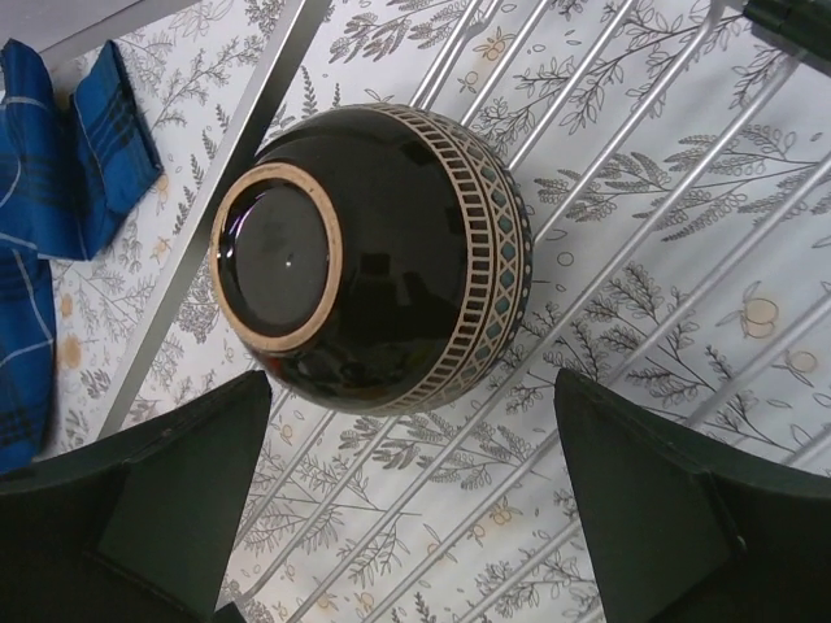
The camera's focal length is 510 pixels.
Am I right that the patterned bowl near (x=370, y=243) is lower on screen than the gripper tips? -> No.
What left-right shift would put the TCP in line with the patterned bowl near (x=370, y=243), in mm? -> Close to 10 millimetres left.
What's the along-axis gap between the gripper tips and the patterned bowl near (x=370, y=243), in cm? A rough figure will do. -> Roughly 2 centimetres ahead of the tips.
